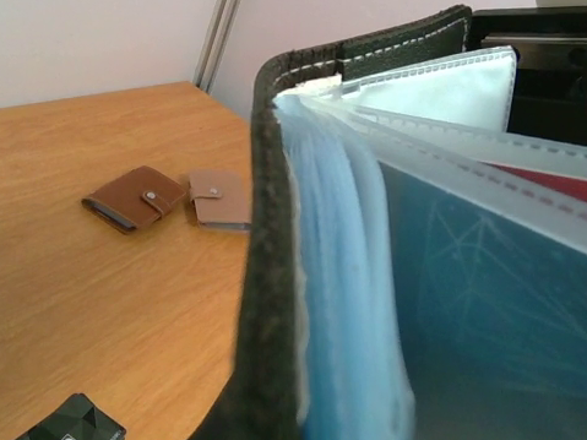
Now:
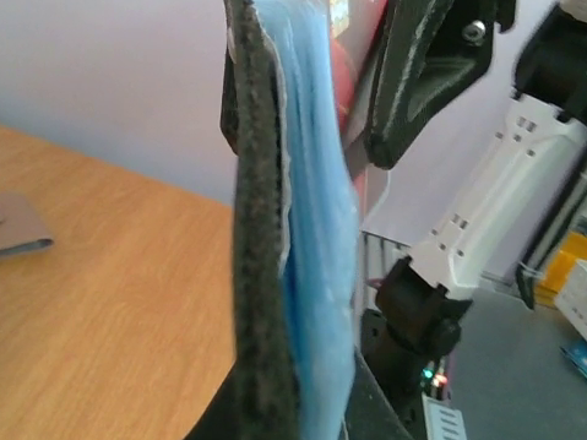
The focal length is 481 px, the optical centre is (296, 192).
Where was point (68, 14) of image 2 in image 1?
[316, 27]
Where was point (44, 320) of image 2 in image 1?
[234, 296]
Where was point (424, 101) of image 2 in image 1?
moved
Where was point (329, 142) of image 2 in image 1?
moved
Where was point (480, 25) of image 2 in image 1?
moved
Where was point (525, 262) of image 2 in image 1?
out of view
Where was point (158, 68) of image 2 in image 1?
hidden
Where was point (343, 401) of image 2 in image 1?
on the gripper
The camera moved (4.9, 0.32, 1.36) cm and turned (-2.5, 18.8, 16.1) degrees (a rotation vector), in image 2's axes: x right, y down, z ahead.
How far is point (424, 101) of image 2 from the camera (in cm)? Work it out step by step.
Match in image 1: it moved, so can't triangulate
Depth by eye ≈ 14.3 cm
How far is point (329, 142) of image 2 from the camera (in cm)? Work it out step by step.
Match in image 1: it moved, so can't triangulate
Depth by eye ≈ 8.5 cm
